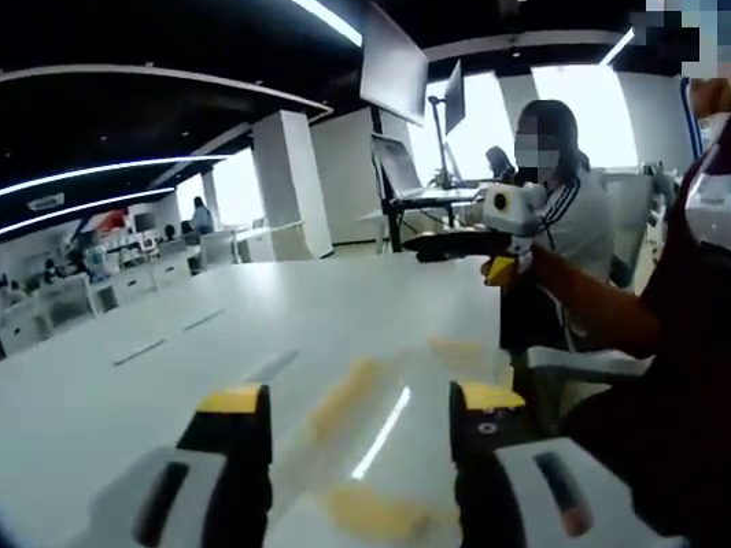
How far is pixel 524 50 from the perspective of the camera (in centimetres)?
295.1

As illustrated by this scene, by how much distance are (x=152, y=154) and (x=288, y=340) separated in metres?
5.499

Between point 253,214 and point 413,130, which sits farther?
point 253,214

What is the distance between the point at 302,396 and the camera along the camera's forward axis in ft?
0.924

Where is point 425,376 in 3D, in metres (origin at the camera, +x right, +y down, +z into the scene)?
(0.063, 0.107, 0.283)

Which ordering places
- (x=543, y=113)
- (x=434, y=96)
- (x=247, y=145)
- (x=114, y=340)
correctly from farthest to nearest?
(x=247, y=145) → (x=434, y=96) → (x=543, y=113) → (x=114, y=340)

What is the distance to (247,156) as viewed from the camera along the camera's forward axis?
5.124m

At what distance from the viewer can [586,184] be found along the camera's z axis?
0.633m

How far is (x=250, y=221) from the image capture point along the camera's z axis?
538.5 centimetres

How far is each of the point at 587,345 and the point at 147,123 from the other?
493.7 centimetres

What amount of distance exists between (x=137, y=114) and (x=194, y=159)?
7.959 ft

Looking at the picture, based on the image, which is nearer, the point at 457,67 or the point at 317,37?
the point at 457,67

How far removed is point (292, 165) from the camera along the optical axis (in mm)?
4076

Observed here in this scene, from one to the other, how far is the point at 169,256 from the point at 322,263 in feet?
8.523

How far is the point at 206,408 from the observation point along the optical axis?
0.265ft

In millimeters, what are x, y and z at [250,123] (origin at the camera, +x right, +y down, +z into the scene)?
(-1984, -2564, 4207)

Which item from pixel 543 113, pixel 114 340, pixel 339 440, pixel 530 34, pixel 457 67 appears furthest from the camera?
pixel 530 34

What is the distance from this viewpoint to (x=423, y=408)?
236 millimetres

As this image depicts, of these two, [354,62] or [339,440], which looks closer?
[339,440]

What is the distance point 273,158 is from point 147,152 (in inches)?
96.35

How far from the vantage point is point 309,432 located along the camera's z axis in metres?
0.228

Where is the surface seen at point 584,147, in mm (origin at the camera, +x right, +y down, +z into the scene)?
(3455, -1875, 3198)

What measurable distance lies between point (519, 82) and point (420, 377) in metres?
5.007
